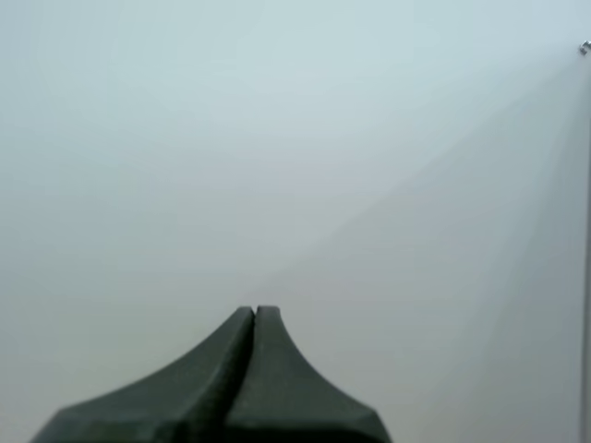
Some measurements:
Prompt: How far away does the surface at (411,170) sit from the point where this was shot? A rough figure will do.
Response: approximately 50cm

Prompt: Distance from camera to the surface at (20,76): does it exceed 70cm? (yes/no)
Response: no

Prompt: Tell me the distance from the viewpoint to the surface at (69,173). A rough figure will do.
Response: approximately 48cm

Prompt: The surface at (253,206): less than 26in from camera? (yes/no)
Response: yes

